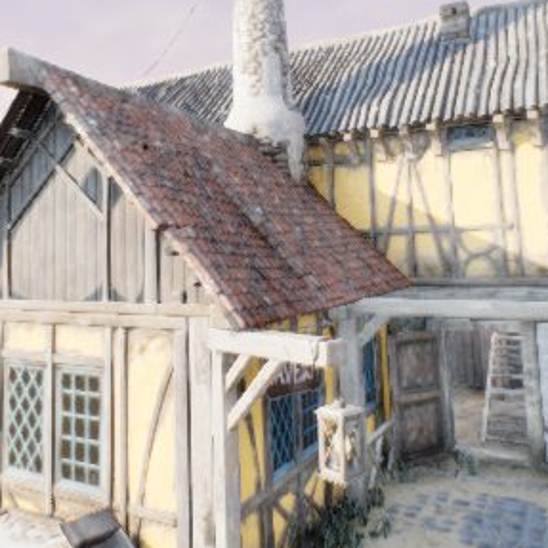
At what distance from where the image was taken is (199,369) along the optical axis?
20.2 feet

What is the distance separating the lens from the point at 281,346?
537 centimetres

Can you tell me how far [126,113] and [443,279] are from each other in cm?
657

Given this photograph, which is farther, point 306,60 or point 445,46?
point 306,60

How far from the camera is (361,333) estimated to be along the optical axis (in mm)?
9012

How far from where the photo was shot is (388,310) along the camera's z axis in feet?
28.8

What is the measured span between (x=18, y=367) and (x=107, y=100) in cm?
346

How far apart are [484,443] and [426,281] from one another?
130 inches

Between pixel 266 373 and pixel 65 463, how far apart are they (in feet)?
9.48

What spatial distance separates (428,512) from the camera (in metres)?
9.29

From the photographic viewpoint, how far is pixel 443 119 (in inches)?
422

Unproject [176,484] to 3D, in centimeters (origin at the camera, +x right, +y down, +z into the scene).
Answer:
(-99, 201, 628)

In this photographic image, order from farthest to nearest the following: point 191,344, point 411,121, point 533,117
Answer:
point 411,121
point 533,117
point 191,344

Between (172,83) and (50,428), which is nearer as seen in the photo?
(50,428)

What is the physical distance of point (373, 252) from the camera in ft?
37.6

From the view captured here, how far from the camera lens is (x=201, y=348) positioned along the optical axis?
6.14 meters

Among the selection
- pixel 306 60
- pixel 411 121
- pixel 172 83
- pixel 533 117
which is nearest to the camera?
pixel 533 117

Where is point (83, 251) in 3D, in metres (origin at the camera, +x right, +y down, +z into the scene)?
(-2.19, -0.28, 6.79)

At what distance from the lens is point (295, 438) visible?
7.83 m

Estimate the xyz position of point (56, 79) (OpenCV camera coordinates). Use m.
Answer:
(-2.53, -2.26, 6.61)

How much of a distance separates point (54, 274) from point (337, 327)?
4.19 metres

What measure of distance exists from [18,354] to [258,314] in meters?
3.15

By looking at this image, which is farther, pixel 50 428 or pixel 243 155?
pixel 243 155
